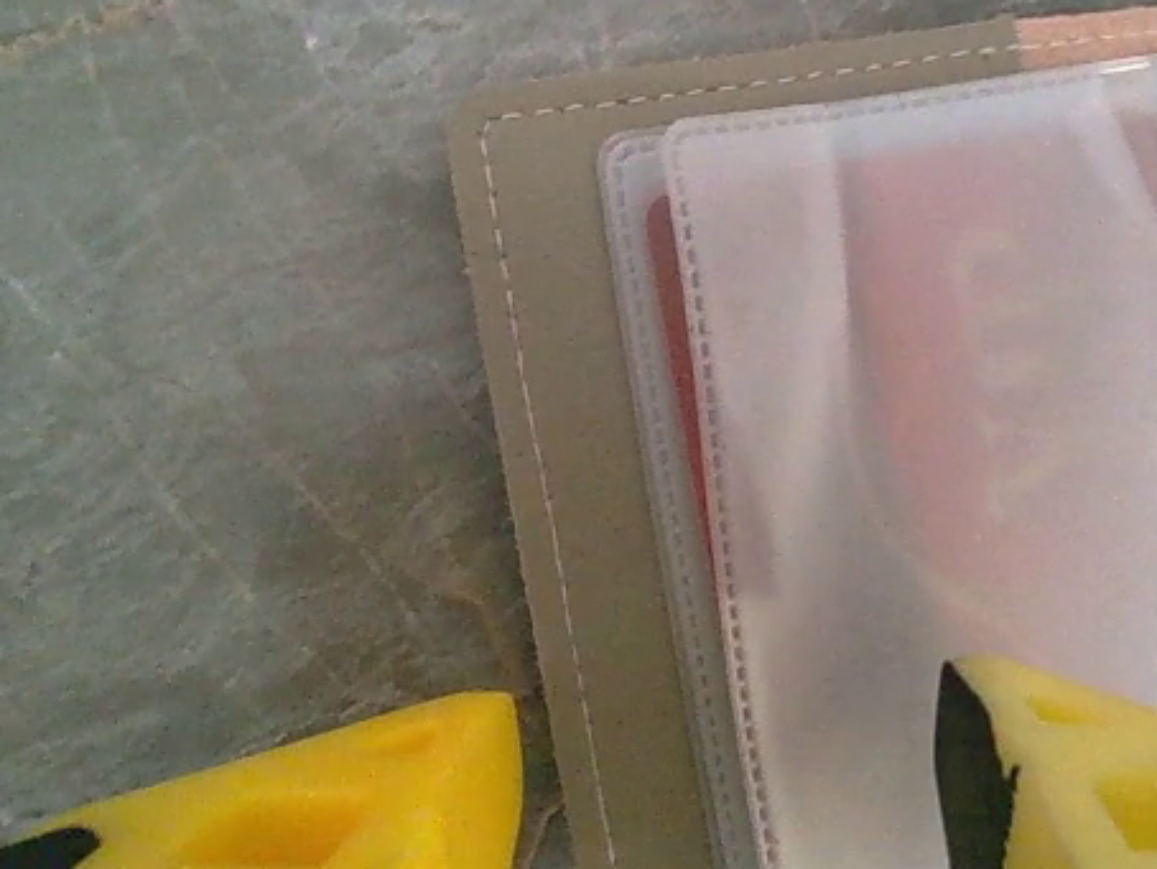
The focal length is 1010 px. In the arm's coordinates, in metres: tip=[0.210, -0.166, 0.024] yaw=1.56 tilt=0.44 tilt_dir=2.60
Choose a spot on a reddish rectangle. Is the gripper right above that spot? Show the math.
Reddish rectangle: pixel (1007, 416)
Going straight down, the gripper lands at: (698, 658)
Offset right in the picture: about 0.033 m
Offset up in the picture: about 0.024 m
Picture right, in the arm's axes = (cos(yaw), sin(yaw)) = (cos(1.56), sin(1.56)) = (0.011, 1.000)
Picture up, in the arm's axes = (-sin(yaw), cos(yaw)) = (-1.000, 0.011)
Move = offset right * picture right + offset up * picture up = 0.033 * (0.011, 1.000) + 0.024 * (-1.000, 0.011) = (-0.024, 0.033) m
Target = tip + move = (0.210, -0.166) + (-0.024, 0.033) = (0.186, -0.133) m
Length of the move = sqrt((-0.024)^2 + 0.033^2) = 0.041 m
Lined up (within 0.02 m)? 0.041 >= 0.02, so no
